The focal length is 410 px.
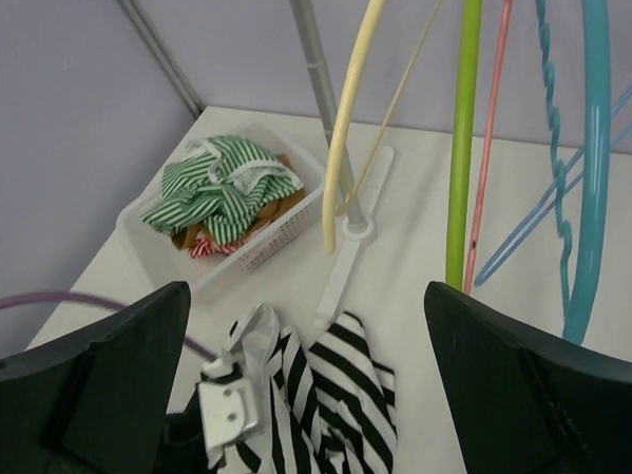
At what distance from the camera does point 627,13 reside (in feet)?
1.69

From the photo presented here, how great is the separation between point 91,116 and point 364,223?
24.02 inches

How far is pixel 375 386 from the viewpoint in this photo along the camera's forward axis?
55.3cm

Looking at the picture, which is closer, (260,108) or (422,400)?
(422,400)

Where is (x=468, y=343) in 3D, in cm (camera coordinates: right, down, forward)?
(4.0, 2.8, 10.9)

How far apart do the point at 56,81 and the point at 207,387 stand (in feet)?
2.38

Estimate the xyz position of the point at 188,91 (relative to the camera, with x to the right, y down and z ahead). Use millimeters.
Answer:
(-320, -364, 1026)

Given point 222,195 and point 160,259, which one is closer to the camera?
point 222,195

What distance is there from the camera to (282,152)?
2.548ft

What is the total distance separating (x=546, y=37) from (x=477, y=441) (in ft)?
2.06

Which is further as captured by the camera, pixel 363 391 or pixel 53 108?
pixel 53 108

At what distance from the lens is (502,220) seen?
0.67m

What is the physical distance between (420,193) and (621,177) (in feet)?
1.02

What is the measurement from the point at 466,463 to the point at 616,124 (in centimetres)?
72.1

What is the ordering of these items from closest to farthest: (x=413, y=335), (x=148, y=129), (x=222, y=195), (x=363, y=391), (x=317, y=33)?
(x=317, y=33) < (x=363, y=391) < (x=413, y=335) < (x=222, y=195) < (x=148, y=129)

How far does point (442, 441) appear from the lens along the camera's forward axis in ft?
1.72

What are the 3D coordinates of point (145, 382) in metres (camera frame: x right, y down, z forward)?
(-0.045, 0.039, 0.109)

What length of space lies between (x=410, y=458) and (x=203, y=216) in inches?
17.73

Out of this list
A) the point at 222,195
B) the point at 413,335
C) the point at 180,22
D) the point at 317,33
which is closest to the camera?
the point at 317,33

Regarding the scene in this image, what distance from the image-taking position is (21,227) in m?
0.77

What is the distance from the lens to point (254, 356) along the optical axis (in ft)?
2.02

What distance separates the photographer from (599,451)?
0.06 metres

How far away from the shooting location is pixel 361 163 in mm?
813
